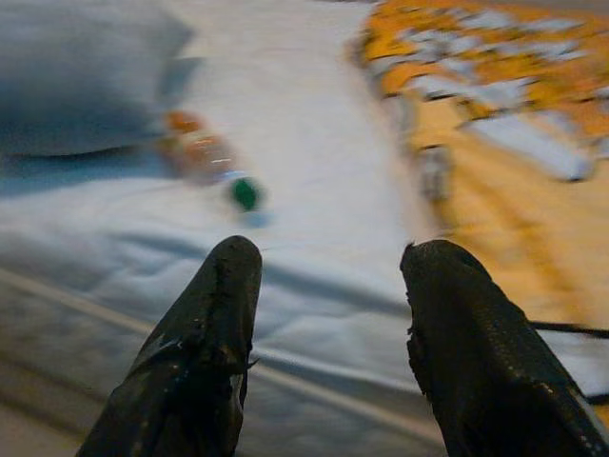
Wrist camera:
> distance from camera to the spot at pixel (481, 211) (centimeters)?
34.1cm.
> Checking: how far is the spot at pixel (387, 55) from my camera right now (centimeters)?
63.4cm.
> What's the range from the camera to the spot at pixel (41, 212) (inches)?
16.9in.
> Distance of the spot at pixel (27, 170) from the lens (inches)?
18.5in.
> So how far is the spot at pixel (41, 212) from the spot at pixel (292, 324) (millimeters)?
306mm.
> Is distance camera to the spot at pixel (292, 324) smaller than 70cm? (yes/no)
Yes.
